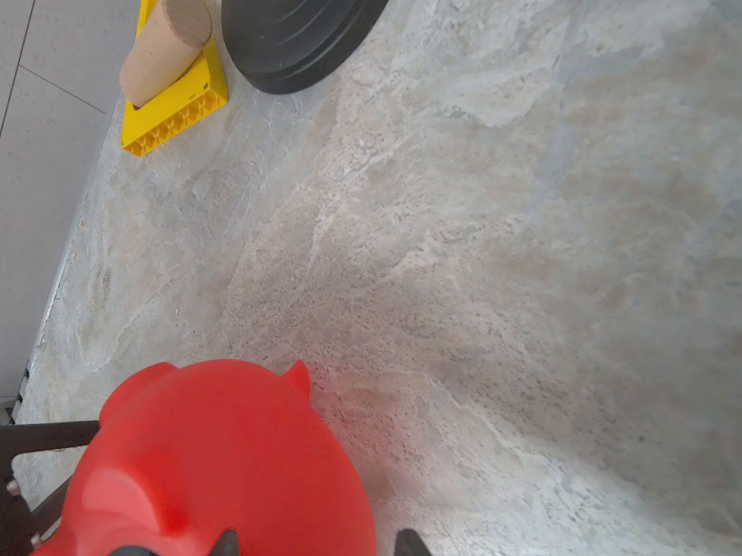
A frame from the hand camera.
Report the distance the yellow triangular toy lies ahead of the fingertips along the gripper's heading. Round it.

roughly 23 centimeters

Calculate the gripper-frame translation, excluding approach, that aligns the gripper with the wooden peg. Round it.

9 centimeters left and 12 centimeters up

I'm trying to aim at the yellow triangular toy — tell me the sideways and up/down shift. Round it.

10 centimeters left and 10 centimeters up

